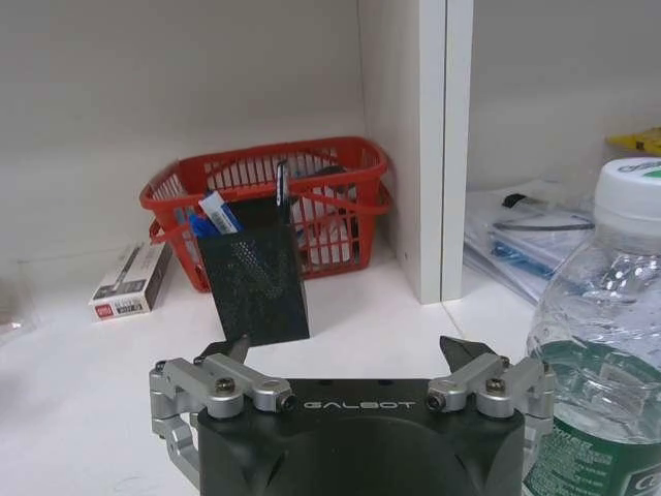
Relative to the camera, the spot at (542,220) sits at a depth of 411 millimeters.
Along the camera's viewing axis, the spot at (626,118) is 555 millimeters out.
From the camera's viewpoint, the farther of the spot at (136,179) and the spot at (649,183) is the spot at (136,179).
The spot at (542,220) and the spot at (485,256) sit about 70 millimeters from each other.
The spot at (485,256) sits 408 millimeters from the camera.
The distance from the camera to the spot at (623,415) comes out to 147 millimeters.
